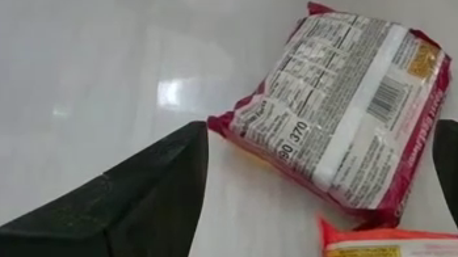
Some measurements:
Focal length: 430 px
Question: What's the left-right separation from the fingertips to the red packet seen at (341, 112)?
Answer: Right by 21 mm.

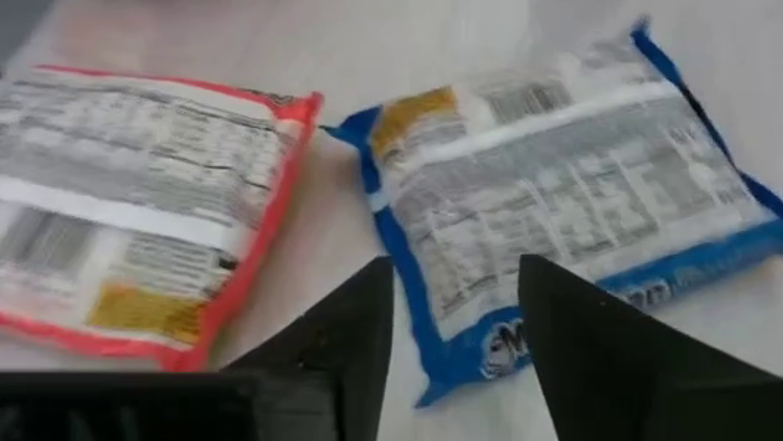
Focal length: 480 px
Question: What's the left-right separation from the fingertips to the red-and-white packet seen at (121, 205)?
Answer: Left by 108 mm.

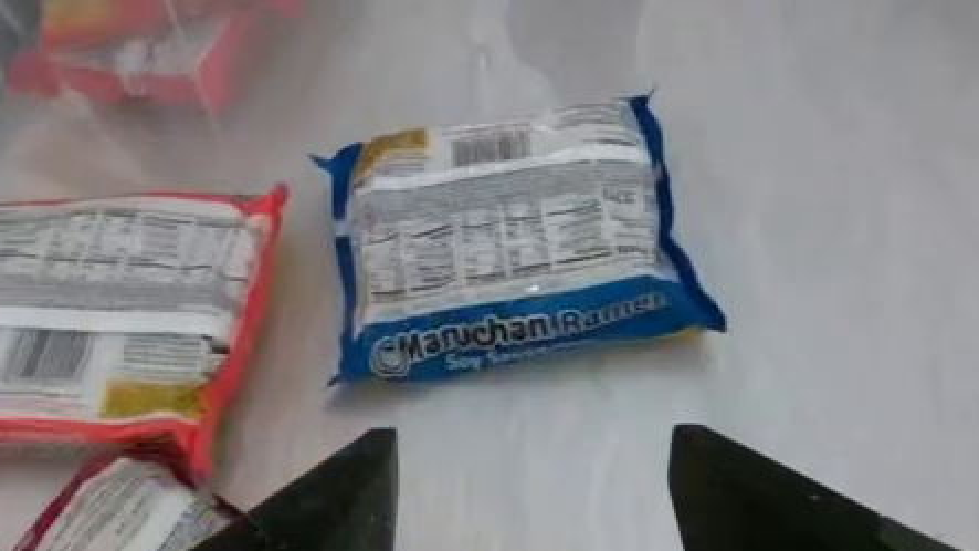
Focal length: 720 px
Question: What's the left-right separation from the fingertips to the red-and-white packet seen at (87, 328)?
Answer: Left by 142 mm.

